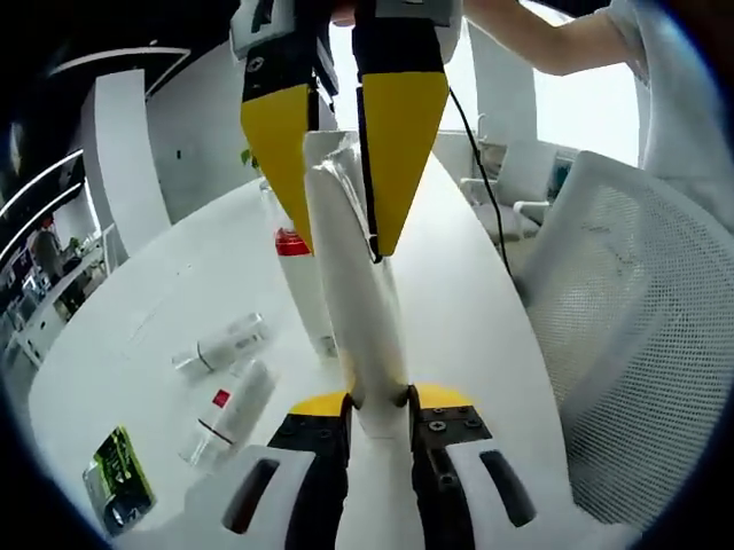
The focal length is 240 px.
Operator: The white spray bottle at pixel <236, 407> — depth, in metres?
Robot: 0.155m
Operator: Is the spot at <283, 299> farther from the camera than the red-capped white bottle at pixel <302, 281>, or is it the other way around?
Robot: the spot at <283, 299>
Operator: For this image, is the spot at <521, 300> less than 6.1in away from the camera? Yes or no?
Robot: no
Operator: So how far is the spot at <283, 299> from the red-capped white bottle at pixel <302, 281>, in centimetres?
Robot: 16.7cm
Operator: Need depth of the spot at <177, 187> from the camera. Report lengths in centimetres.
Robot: 226.0cm
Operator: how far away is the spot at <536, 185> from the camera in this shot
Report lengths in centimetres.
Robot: 117.8cm
